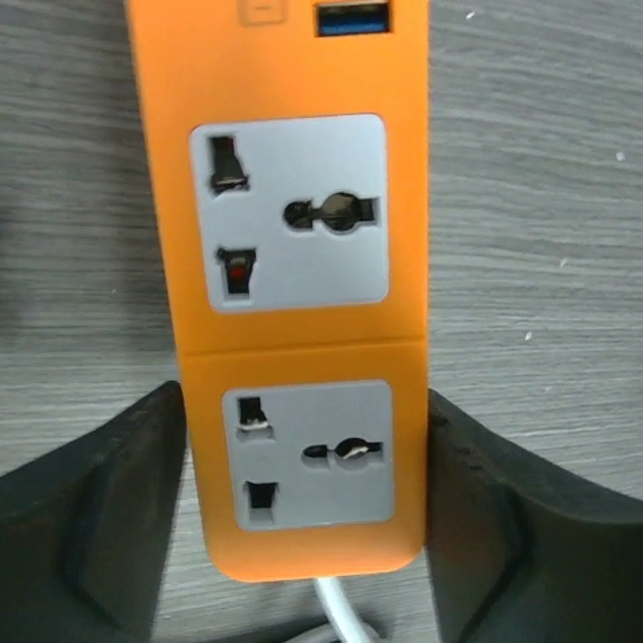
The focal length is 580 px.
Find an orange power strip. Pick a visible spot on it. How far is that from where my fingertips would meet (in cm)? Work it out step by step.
Where the fingertips would meet: pixel (295, 395), depth ≈ 14.9 cm
Orange power strip: pixel (283, 81), depth ≈ 8.8 cm
Forward = object depth − fingertip depth = 8.8 − 14.9 = -6.1 cm
Right of the fingertips ≈ -0.1 cm
Down from the fingertips ≈ -5.5 cm
Total distance = √(forward² + right² + down²) = √((-6.1)² + (-0.1)² + (-5.5)²) = 8.2 cm
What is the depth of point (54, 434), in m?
0.16
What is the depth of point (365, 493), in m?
0.12
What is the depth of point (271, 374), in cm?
10.6
